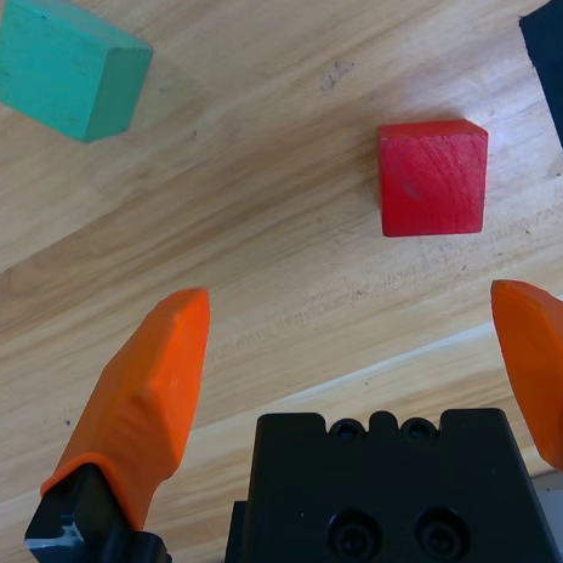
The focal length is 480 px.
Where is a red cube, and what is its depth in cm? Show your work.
Location: (431, 177)
Endpoints: (378, 180), (485, 175)
Size in the image = sqrt((485 - 378)^2 + (180 - 175)^2) = 107 px
Real size ≈ 4.1 cm
Depth = focal length * real size / size in the image = 480 * 4.1 / 107 = 18.4 cm
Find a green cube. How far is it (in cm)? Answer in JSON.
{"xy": [64, 66], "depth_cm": 17.9}
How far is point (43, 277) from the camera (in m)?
0.266
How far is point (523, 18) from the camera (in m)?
0.195
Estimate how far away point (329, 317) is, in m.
0.260
